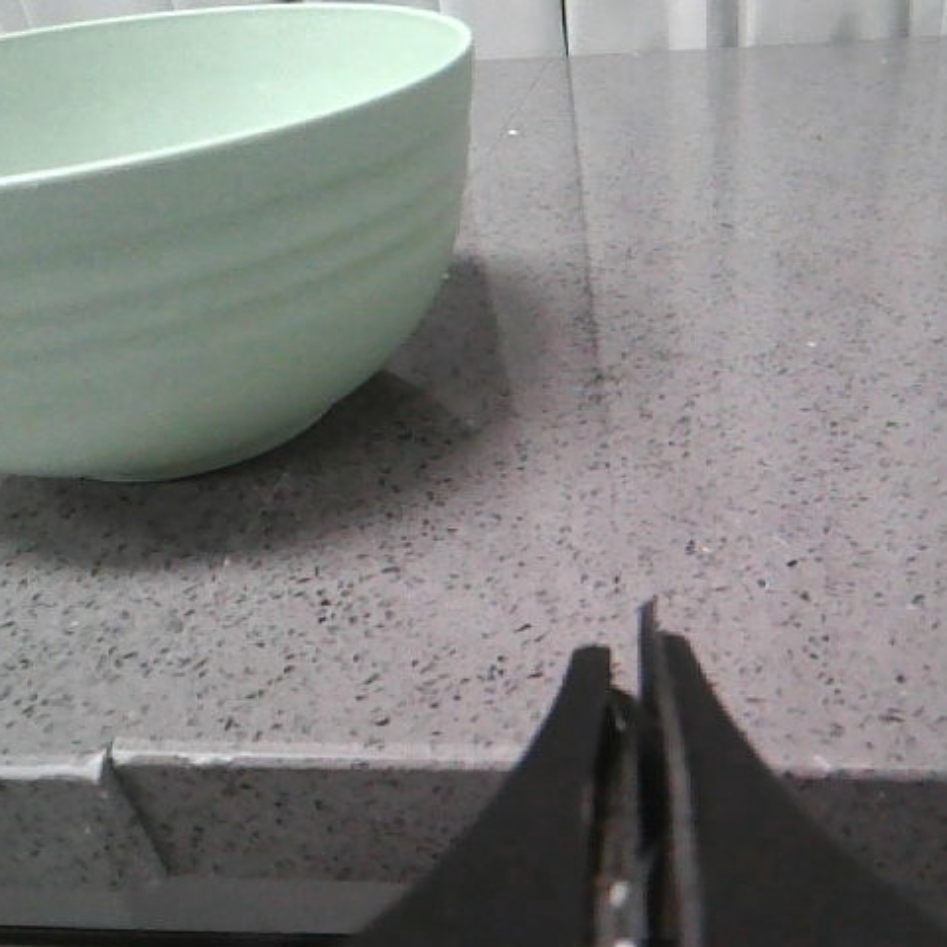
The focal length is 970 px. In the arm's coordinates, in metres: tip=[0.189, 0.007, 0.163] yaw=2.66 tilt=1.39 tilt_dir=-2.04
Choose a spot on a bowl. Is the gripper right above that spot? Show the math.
Bowl: pixel (247, 257)
Spot straight below the gripper: below the image
Gap right in the image ≈ -0.076 m
Gap up in the image ≈ 0.108 m
Image right, in the arm's axes = (cos(yaw), sin(yaw)) = (cos(2.66), sin(2.66)) = (-0.886, 0.463)
Image up, in the arm's axes = (-sin(yaw), cos(yaw)) = (-0.463, -0.886)
Move = gap right · image right + gap up · image up = -0.076 · (-0.886, 0.463) + 0.108 · (-0.463, -0.886) = (0.017, -0.131) m
New position = tip + move = (0.189, 0.007) + (0.017, -0.131) = (0.206, -0.124) m
Distance to move = √(0.017² + (-0.131)²) = 0.132 m
Lined up (within 0.02 m)? 0.132 ≥ 0.02, so no
